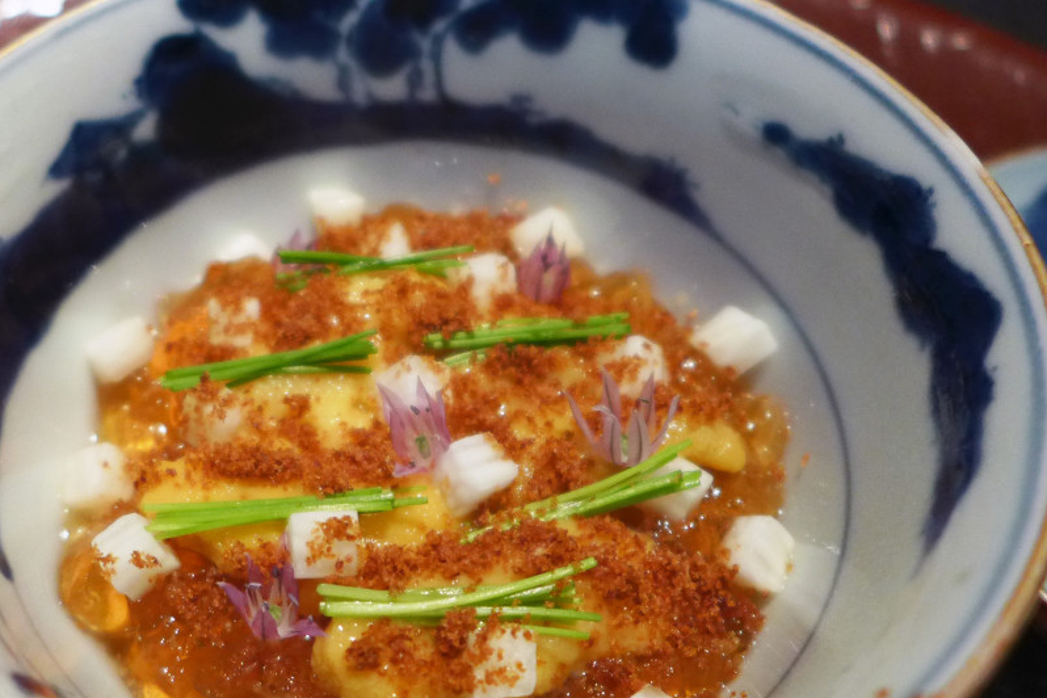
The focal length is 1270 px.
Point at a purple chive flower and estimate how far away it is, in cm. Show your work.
Position in the image: (636, 424)
Edge pixels: (572, 419), (668, 427)
Span in pixels = √((668 − 572)² + (427 − 419)²) = 96 px
Physical span ≈ 1.2 cm
Distance from the camera = focal length × physical span / span in pixels = 1270 × 1.2 / 96 = 15.9 cm
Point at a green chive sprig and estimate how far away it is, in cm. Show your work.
Position in the image: (263, 509)
Edge pixels: (146, 521), (420, 496)
Span in pixels = √((420 − 146)² + (521 − 496)²) = 275 px
Physical span ≈ 3.2 cm
Distance from the camera = focal length × physical span / span in pixels = 1270 × 3.2 / 275 = 14.8 cm
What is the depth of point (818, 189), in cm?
16.2
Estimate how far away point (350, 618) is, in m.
0.14
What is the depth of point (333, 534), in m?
0.14
